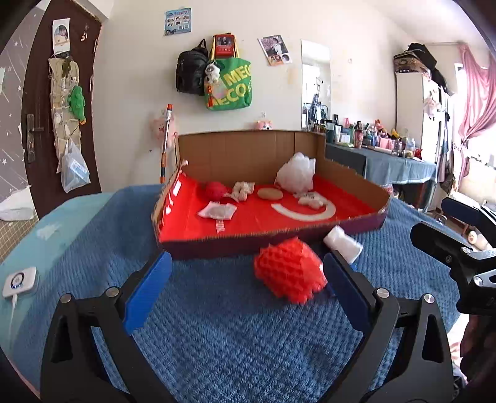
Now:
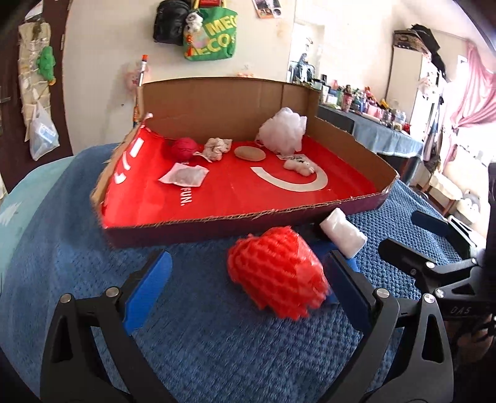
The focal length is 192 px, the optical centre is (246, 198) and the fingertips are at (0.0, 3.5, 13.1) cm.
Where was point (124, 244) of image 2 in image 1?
[173, 257]
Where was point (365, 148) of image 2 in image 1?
[365, 179]
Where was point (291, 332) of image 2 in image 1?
[302, 315]
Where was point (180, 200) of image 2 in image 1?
[216, 229]
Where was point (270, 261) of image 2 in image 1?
[283, 259]
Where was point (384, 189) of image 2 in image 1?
[380, 209]
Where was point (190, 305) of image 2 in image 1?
[224, 298]
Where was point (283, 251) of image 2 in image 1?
[292, 251]
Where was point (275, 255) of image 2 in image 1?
[286, 254]
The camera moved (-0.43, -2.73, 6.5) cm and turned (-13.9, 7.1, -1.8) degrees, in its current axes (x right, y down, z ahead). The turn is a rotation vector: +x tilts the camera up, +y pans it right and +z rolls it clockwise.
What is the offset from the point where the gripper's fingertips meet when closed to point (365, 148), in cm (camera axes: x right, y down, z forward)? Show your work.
Match in image 1: (365, 179)
Lens distortion: too large to triangulate
Depth by eye ~ 25.7 cm
Right of the camera ~ 19.2 cm
Down from the camera ~ -7.9 cm
Offset = (right, down, depth) - fingertips = (19.2, -7.9, 25.7) - (0.0, 3.5, 13.1) = (19.2, -11.4, 12.6) cm
Would closing now pinch that exact spot? no
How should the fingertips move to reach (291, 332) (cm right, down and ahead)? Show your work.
Match in image 1: (302, 315)
Lens distortion: noticeable, but triangulation still works here
With the camera's turn undone = (302, 315) rotated by (13.9, -7.1, 1.8) degrees = (270, 257)
Shift in y = 257 - 332 = -75 px
Pixels from centre = 257 - 198 = 59 px
Depth = (focal length * move down - pixels from centre * move ahead) / shift = (192 * (-2.73) - 59 * 6.5) / (-75) = (-524.16 - 383.5) / (-75) = -907.66 / (-75) = 12.1 cm
Right of the camera ~ 3.6 cm
Down from the camera ~ 10.6 cm
Offset = (right, down, depth) - fingertips = (3.6, 10.6, 12.1) - (0.0, 3.5, 13.1) = (3.6, 7.1, -1.0) cm
Would closing now pinch that exact spot? no
